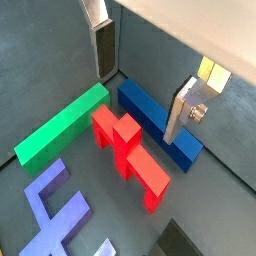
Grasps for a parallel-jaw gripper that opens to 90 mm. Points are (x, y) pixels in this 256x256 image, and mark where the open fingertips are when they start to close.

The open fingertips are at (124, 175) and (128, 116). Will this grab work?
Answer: Yes

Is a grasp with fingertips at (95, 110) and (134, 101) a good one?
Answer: No

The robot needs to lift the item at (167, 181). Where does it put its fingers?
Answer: [[108, 156], [142, 128]]

